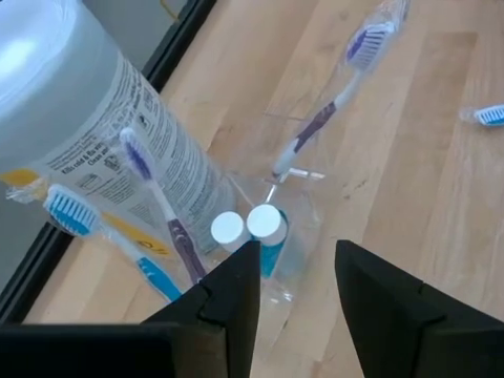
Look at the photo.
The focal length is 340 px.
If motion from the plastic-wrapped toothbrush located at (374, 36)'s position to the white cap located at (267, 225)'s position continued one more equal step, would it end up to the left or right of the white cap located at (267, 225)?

left

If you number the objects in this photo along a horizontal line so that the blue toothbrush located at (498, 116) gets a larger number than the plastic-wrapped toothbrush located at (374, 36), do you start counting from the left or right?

left

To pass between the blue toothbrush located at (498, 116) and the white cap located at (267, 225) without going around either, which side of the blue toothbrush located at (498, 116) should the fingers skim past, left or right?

left

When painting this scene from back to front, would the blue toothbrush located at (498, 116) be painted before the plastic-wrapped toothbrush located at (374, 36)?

yes

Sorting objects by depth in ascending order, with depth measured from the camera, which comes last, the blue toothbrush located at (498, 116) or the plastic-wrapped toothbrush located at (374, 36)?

the blue toothbrush

